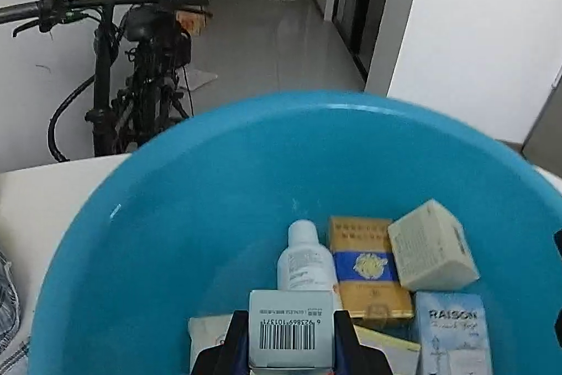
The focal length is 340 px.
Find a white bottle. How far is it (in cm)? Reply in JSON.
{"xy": [305, 260], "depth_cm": 21.4}
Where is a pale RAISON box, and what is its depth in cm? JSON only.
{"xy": [455, 346], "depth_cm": 20.0}
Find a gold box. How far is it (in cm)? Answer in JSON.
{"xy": [366, 269], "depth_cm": 23.6}
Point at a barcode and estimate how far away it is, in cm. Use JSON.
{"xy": [292, 335], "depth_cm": 10.5}
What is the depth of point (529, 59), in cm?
118.5
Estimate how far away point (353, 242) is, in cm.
24.9
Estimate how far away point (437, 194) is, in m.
0.26
